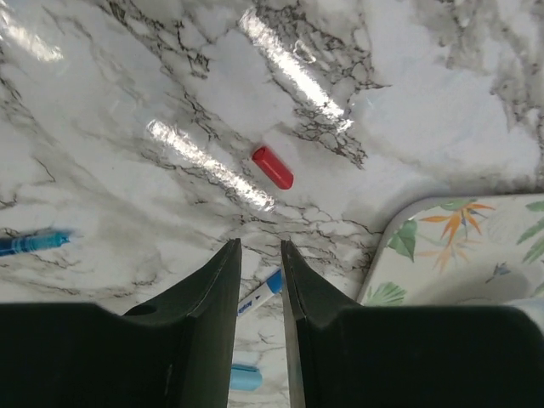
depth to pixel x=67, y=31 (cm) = 14.7
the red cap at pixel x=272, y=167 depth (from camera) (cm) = 20.7
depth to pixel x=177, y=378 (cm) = 6.3
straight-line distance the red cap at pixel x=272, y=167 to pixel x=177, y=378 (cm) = 15.6
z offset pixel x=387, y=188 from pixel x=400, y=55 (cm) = 6.0
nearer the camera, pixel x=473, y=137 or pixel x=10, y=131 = pixel x=10, y=131
